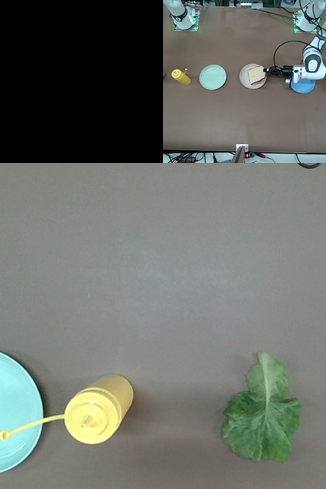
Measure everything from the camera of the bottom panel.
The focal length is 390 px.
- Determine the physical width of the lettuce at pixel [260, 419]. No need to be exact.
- 11 centimetres
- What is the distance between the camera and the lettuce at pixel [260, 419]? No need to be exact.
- 58 centimetres
